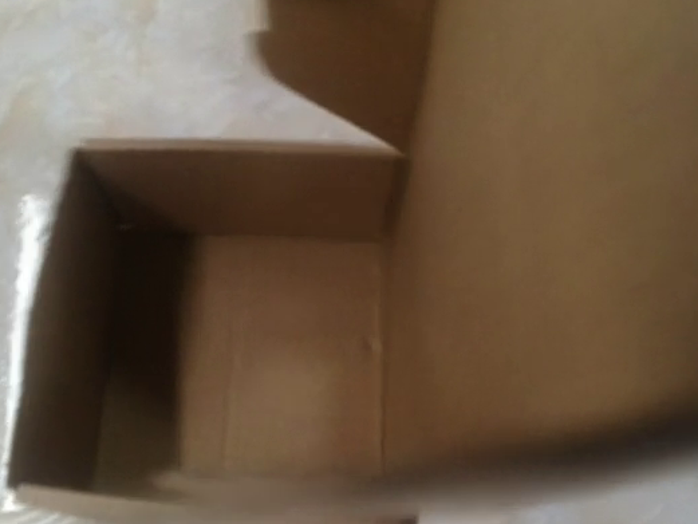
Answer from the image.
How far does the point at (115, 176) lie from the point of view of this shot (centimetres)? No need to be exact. Approx. 21cm
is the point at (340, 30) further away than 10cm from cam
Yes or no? Yes
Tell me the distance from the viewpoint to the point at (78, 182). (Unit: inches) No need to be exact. Approx. 8in
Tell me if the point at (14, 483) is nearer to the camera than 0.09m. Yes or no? No
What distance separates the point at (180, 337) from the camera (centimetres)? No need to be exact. Approx. 24cm
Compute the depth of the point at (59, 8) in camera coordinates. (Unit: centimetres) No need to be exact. Approx. 31cm
